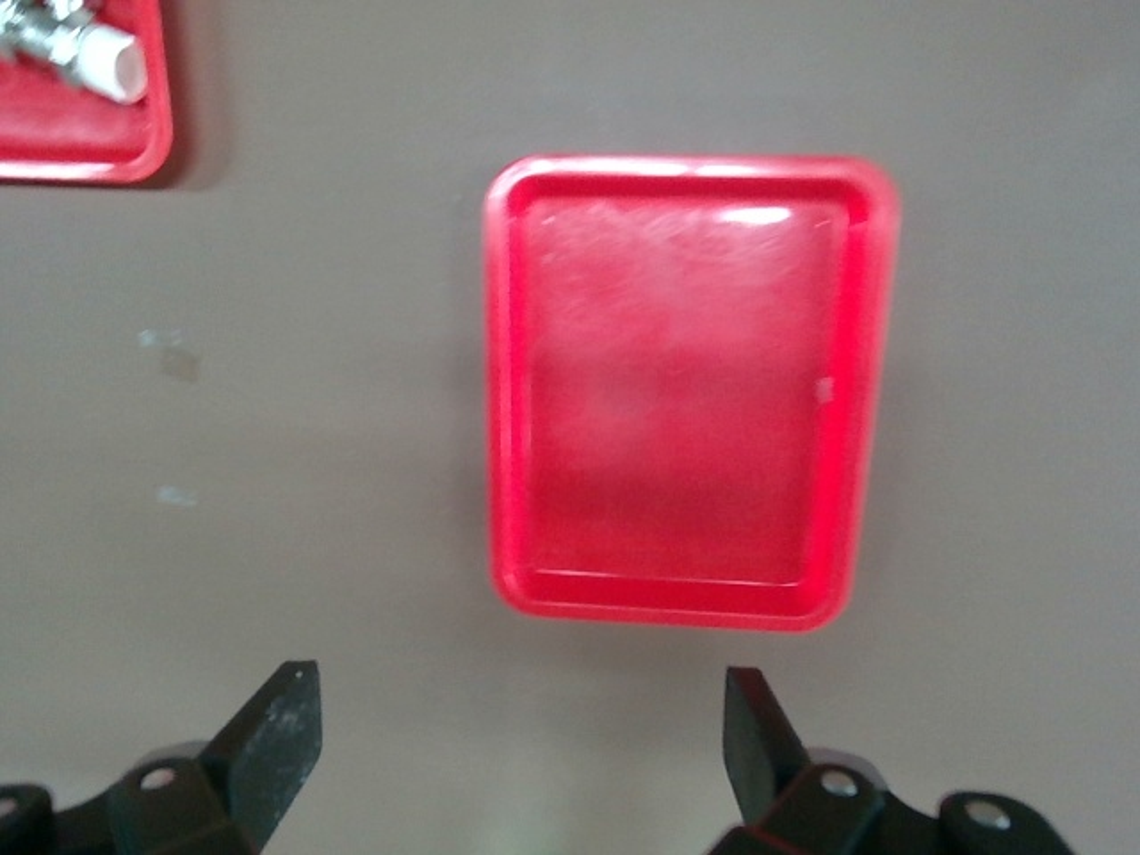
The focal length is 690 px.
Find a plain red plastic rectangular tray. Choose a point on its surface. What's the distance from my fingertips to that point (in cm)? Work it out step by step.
Where the fingertips would meet: pixel (529, 681), depth: about 16.4 cm
Plain red plastic rectangular tray: pixel (686, 307), depth: about 49.1 cm
Ahead = object depth - fingertip depth = 49.1 - 16.4 = 32.7 cm
Right of the fingertips: about 9.0 cm
Down from the fingertips: about -14.7 cm
Straight-line distance = sqrt(ahead^2 + right^2 + down^2) = sqrt(32.7^2 + 9.0^2 + (-14.7)^2) = 37.0 cm
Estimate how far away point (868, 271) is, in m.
0.454
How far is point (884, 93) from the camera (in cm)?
44.4
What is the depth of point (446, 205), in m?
0.490
